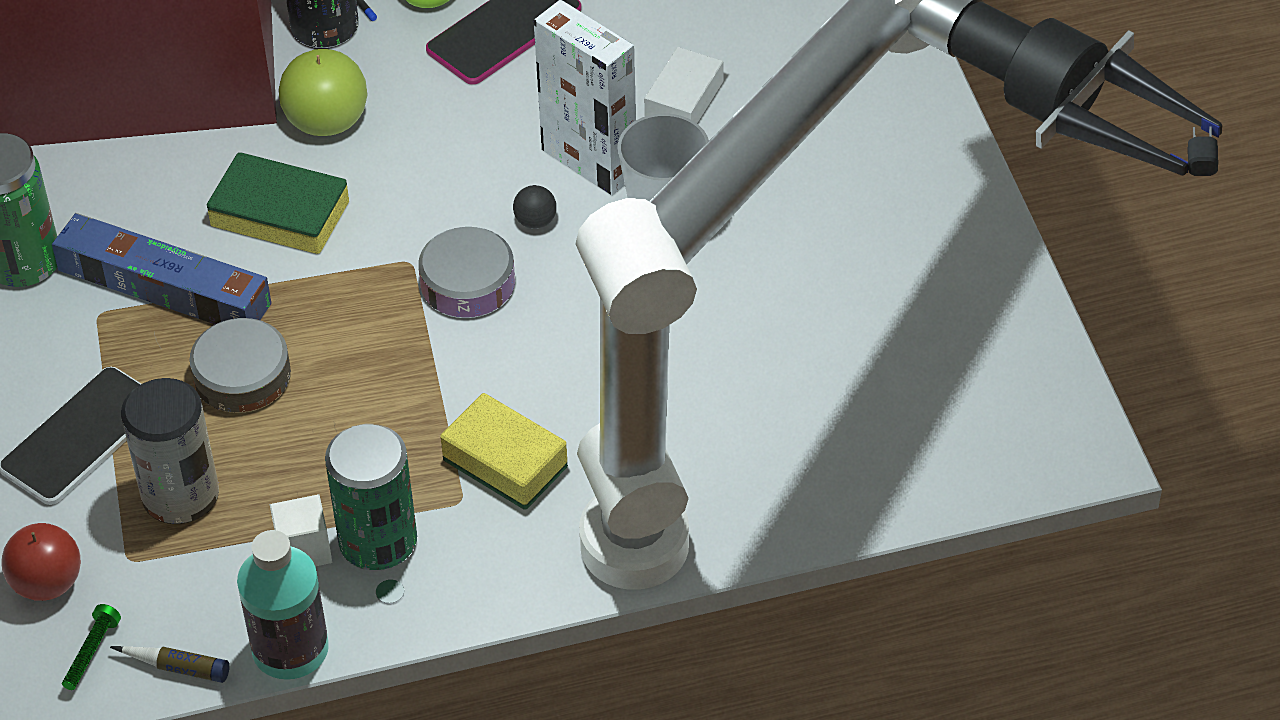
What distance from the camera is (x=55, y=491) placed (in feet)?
8.379

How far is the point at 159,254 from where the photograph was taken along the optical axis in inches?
105.62

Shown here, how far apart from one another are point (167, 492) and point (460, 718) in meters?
0.884

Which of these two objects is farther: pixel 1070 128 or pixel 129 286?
pixel 129 286

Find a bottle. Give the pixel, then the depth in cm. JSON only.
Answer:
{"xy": [282, 608], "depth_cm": 236.3}

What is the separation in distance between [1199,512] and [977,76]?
2.422 ft

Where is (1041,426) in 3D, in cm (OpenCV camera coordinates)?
(34.5, 5.7, 259.0)

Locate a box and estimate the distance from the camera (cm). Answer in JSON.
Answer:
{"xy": [159, 272], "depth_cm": 266.9}

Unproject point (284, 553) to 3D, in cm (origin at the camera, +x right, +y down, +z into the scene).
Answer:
(-27.7, 15.1, 234.5)

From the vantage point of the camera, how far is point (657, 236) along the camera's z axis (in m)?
2.223

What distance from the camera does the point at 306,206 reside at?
107.39 inches

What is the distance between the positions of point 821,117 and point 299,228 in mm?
555

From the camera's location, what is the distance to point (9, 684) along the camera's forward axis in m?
2.441

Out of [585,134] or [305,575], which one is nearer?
[305,575]

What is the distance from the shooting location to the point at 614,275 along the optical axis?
86.90 inches

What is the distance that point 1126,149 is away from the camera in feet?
7.846

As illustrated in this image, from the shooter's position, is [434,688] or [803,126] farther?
[434,688]

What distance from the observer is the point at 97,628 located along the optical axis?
2453 millimetres

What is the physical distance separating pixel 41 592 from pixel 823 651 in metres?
1.146
